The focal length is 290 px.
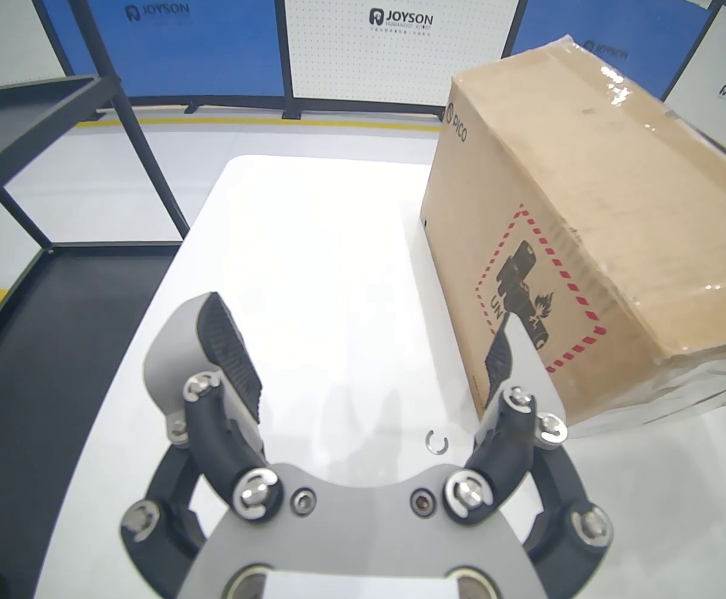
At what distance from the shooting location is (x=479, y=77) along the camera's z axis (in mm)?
232

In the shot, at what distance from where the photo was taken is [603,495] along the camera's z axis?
203mm

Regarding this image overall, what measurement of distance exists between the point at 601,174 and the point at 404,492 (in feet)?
0.619

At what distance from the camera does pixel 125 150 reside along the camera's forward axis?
64.86 inches

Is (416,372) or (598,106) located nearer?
(598,106)

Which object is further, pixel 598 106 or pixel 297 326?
pixel 297 326

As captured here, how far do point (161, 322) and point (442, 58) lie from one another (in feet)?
8.174

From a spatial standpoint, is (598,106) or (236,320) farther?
(236,320)

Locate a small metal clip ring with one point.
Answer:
(438, 441)

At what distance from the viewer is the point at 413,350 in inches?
10.80

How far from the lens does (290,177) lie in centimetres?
44.1

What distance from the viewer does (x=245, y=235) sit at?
361 millimetres

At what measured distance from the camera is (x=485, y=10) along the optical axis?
1.704 metres

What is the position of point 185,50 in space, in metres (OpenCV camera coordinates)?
(-1.153, -1.611, 1.731)

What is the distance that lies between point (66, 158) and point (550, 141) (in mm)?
2447

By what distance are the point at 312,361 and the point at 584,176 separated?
238 mm

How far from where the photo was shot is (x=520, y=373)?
9.1 centimetres

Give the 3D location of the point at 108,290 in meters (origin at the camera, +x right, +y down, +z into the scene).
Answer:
(-0.550, -0.019, 0.590)
